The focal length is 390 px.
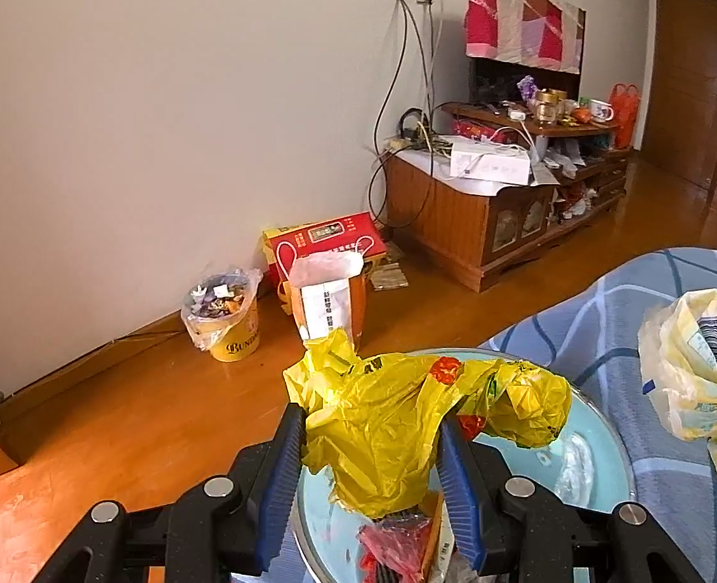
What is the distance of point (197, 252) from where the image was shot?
1.163m

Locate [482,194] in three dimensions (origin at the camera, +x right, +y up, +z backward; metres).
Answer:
(0.363, 0.289, -1.094)

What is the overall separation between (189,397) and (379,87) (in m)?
1.178

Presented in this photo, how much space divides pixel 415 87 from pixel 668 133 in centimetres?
318.4

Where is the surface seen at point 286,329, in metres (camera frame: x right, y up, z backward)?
(-0.223, -0.117, -1.198)

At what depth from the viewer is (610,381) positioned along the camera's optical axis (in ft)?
0.826

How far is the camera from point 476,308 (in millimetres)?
1267

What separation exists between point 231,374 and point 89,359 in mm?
501

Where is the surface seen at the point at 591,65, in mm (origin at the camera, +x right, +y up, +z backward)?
(1546, 1564, -1985)

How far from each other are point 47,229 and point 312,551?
3.666ft

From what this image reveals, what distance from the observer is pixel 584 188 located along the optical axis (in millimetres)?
1565

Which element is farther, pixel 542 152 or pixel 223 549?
pixel 542 152

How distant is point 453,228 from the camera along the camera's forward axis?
1276 millimetres

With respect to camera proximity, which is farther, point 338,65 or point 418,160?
point 418,160

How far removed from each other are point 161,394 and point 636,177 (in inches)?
138.79

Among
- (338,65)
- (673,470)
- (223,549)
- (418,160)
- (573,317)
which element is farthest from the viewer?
(418,160)

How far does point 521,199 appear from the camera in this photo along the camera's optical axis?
48.09 inches

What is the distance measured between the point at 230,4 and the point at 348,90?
503 mm

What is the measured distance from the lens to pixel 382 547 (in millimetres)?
282

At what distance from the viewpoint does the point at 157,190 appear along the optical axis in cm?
100.3

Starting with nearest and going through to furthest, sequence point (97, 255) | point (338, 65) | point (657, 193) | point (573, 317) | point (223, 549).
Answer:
point (223, 549) < point (573, 317) < point (97, 255) < point (338, 65) < point (657, 193)

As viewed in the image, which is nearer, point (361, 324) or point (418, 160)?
point (361, 324)

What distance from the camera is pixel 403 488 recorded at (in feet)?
0.317
